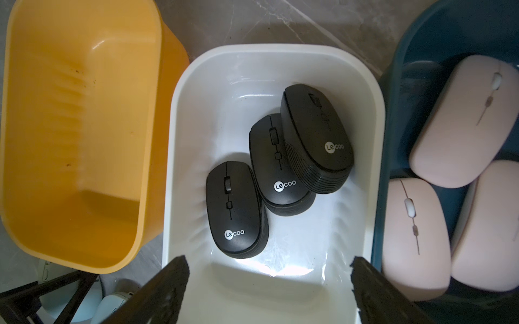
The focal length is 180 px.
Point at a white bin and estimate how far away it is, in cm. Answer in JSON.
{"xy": [290, 285], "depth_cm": 20.5}
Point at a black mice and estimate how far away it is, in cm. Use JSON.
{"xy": [287, 197], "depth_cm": 17.1}
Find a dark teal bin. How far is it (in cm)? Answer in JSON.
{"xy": [460, 28], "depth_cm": 13.9}
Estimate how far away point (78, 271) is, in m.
0.196
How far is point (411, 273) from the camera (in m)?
0.162
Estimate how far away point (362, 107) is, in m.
0.142
